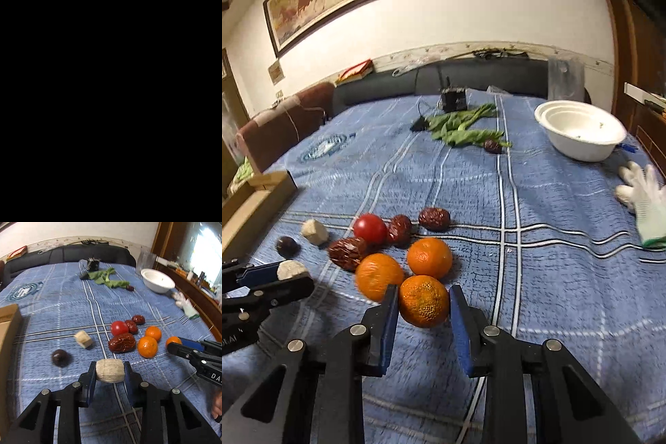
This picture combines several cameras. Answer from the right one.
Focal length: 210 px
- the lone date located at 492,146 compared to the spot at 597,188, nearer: the spot at 597,188
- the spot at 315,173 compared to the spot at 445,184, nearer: the spot at 445,184
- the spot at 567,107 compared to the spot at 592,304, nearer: the spot at 592,304
